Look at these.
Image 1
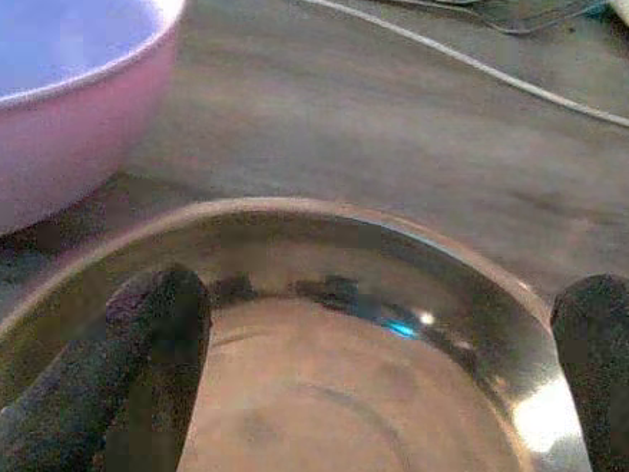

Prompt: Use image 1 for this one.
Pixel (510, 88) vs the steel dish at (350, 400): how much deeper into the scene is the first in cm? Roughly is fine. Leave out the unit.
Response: 14

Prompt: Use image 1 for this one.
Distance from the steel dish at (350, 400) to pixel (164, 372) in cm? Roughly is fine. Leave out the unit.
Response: 8

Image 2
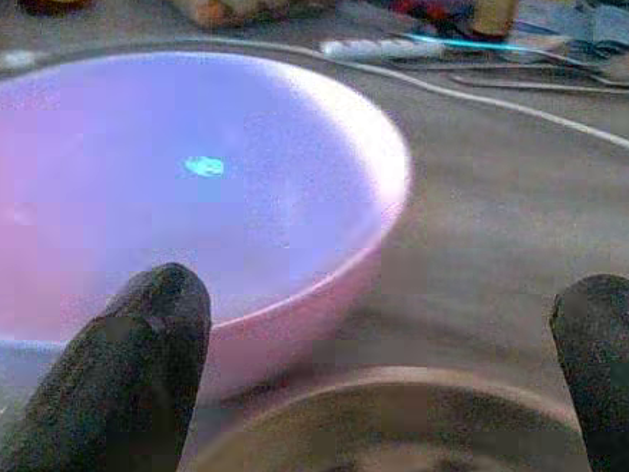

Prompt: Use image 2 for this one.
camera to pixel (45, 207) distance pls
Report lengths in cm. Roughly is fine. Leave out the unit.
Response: 19

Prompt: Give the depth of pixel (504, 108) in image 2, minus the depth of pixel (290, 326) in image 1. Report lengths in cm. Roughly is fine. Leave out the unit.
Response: 16

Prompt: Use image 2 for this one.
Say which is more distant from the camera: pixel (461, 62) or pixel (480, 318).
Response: pixel (461, 62)

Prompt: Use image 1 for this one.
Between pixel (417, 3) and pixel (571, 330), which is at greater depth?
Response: pixel (417, 3)

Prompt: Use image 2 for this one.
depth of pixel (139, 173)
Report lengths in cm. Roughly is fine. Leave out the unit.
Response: 21

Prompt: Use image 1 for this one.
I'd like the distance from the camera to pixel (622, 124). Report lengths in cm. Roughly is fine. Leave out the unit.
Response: 27

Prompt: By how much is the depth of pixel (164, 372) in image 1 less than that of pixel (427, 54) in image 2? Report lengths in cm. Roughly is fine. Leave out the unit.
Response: 29

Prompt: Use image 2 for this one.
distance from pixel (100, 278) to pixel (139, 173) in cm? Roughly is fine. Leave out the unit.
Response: 4

